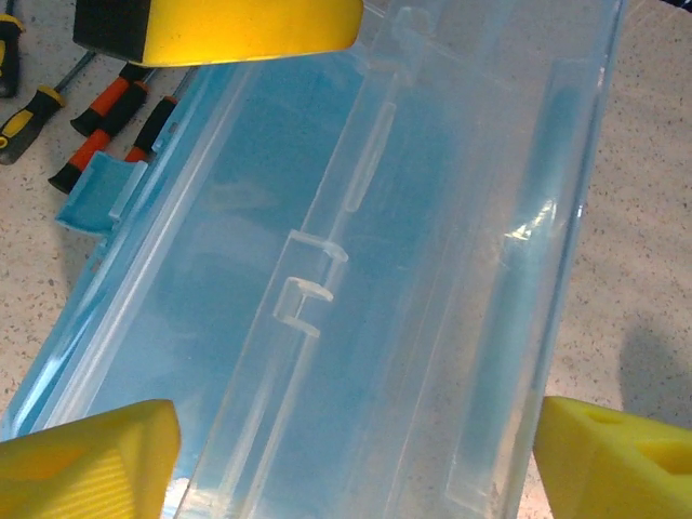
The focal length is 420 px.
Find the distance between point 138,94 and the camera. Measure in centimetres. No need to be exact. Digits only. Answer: 30
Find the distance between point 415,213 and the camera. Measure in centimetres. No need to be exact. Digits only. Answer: 33
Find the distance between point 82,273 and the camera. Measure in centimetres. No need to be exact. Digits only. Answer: 27
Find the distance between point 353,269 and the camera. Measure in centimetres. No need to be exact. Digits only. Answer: 31
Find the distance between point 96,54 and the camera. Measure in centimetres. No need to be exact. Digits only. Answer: 31
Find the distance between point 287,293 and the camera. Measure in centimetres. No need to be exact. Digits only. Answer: 29
